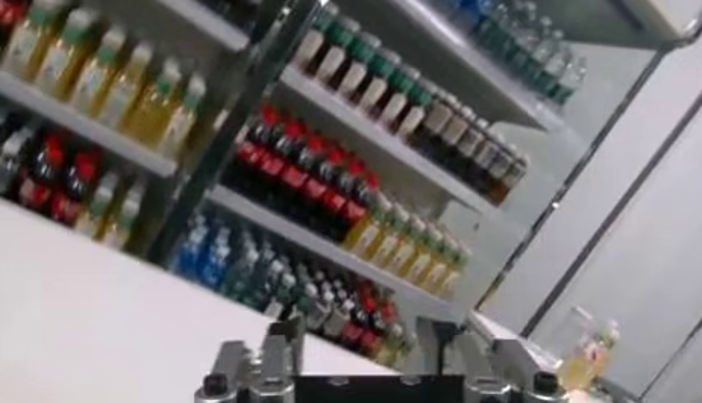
Q: between the surface at <61, 393> and the surface at <307, 282> which is further from camera
Use a full sentence.
A: Of the surface at <61, 393> and the surface at <307, 282>, the one sitting further away is the surface at <307, 282>.
Q: How far away does the surface at <658, 300> sit from the point where this was shot in feet? Use a full sentence.
A: The camera is separated from the surface at <658, 300> by 9.8 ft.
Q: Which one is less deep in the scene, the surface at <542, 182> or the surface at <156, 246>? Use a full sentence.
A: The surface at <542, 182> and the surface at <156, 246> differ in depth, and the closer of them is the surface at <156, 246>.
Q: I want to know how far the surface at <276, 149> is from the camera. Use feet. Use a full sentence.
A: Measured from the camera, the surface at <276, 149> is 4.4 ft away.
Q: Camera-to-surface at <25, 128> range in feet? Use a full sentence.
A: The z-distance from the camera to the surface at <25, 128> is 4.1 ft.
